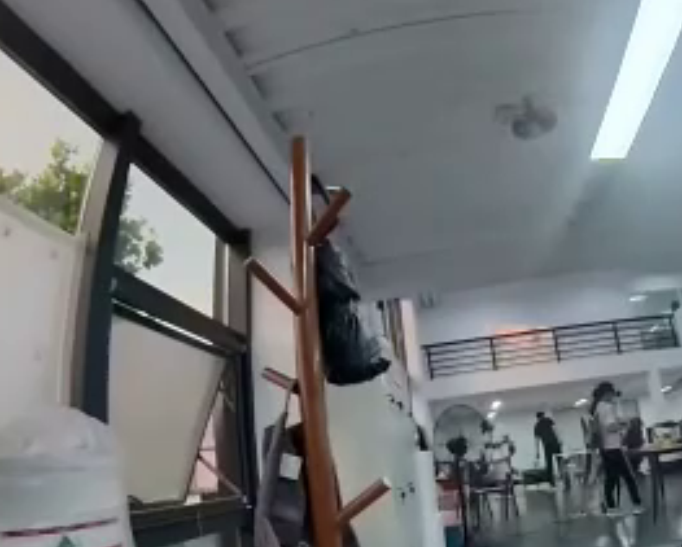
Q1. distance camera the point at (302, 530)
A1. 0.43 meters

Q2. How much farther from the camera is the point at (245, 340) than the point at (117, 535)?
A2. 1.52 meters

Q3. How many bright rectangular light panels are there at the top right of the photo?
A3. There is one bright light panel at the top right.

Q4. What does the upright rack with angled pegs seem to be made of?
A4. It seems to be made of wood.

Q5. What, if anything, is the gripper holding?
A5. Nothing that can be seen

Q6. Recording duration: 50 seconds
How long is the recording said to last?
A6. The recording is said to last 50 seconds.

